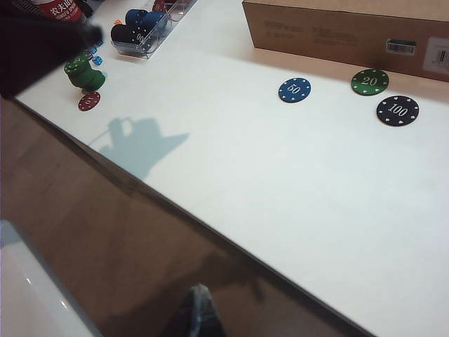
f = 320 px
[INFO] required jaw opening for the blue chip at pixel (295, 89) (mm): 38
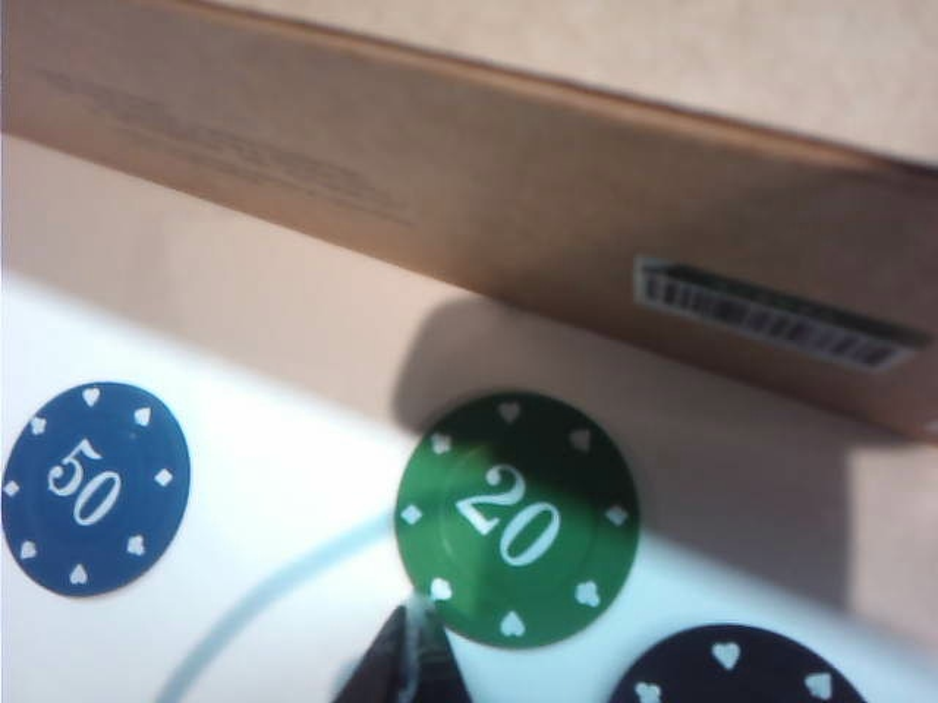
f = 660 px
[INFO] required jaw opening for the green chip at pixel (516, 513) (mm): 38
